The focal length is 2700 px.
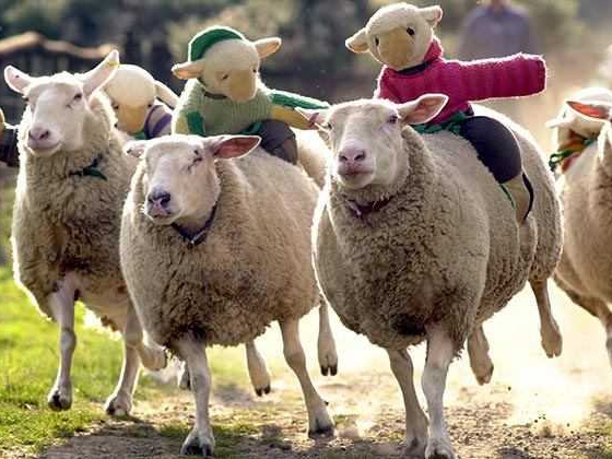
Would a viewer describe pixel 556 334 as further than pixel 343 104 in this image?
Yes

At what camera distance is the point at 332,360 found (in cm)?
1412

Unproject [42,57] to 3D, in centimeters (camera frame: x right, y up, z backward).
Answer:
(-288, 188, -2949)

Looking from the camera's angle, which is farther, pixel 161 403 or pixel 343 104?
pixel 161 403

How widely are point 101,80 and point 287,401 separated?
267 cm

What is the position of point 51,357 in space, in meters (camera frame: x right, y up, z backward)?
(-1.61, -0.81, -17.08)

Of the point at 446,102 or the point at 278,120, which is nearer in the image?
the point at 446,102

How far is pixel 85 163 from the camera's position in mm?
13721

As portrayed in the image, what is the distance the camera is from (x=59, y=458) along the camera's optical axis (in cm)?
1171

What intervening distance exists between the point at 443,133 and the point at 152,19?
1298 inches

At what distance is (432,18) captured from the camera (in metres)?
12.3

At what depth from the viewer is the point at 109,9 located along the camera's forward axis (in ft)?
149

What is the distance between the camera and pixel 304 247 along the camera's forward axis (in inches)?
509

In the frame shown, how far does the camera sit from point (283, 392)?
16219mm

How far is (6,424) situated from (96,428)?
90cm

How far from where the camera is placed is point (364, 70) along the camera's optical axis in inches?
1699

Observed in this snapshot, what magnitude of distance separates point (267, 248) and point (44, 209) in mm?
1626

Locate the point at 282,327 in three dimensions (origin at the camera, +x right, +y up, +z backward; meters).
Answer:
(-0.11, -0.47, -12.88)

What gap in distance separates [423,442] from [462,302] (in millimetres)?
1138

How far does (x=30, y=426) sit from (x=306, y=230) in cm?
164

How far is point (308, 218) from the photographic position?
13.3 meters
